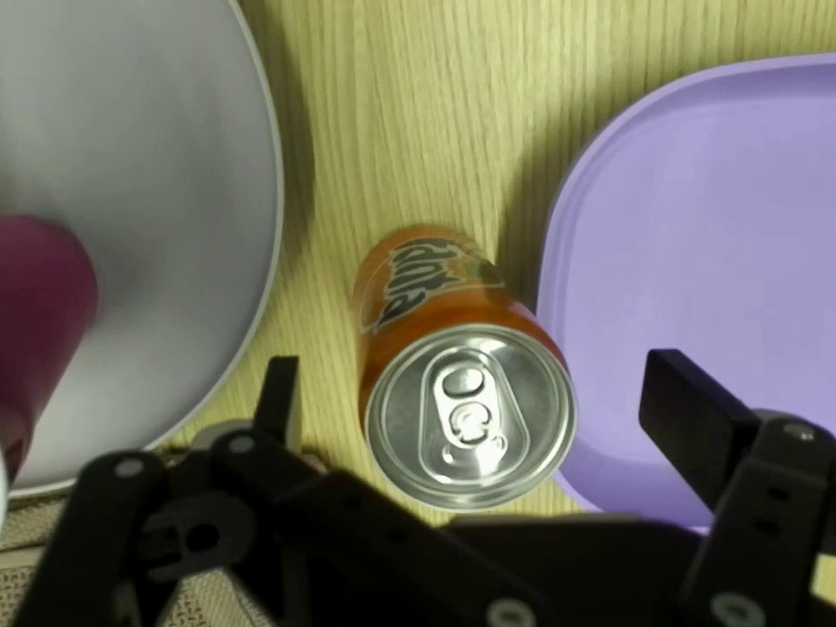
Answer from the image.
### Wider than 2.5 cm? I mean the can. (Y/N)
Y

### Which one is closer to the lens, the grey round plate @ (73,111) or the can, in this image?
can

